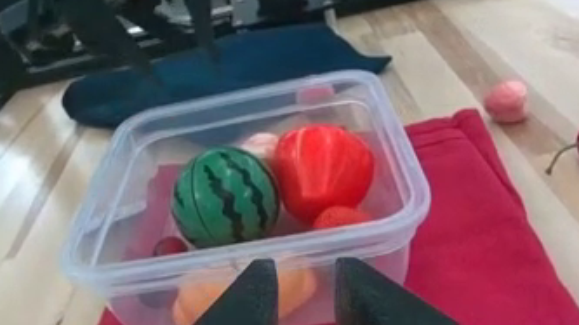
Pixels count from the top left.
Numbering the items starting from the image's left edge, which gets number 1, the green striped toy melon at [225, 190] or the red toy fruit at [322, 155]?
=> The green striped toy melon.
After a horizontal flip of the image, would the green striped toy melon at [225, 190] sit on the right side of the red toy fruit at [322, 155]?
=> Yes.
